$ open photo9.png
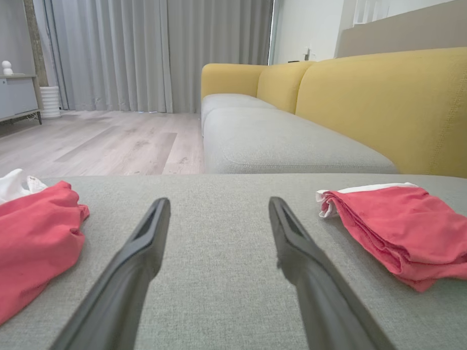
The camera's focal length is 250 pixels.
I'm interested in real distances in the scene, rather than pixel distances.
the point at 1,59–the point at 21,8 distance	0.763 m
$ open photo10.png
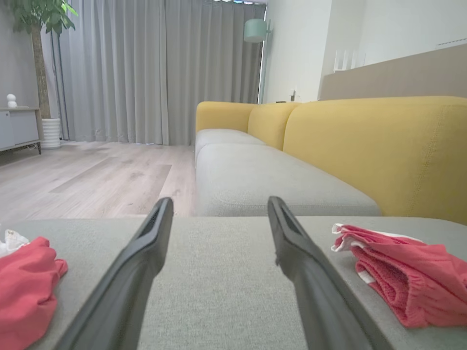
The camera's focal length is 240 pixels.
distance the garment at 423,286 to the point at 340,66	1.997 m
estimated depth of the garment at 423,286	0.238 m
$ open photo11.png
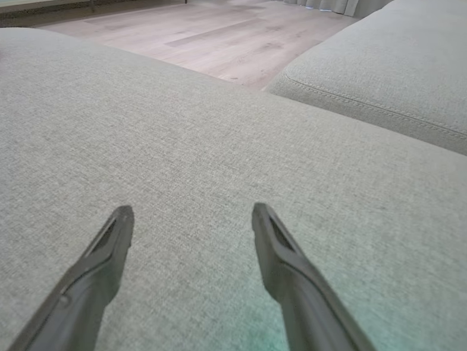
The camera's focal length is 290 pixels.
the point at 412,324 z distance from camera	0.118 m
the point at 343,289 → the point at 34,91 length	0.261 m
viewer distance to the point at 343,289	0.124 m
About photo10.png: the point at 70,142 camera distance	3.286 m
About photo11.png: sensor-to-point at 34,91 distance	0.226 m
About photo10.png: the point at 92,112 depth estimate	3.380 m
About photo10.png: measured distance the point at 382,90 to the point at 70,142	3.719 m
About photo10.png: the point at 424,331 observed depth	0.246 m
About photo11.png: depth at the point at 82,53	0.318 m
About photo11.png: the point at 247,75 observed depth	1.442 m
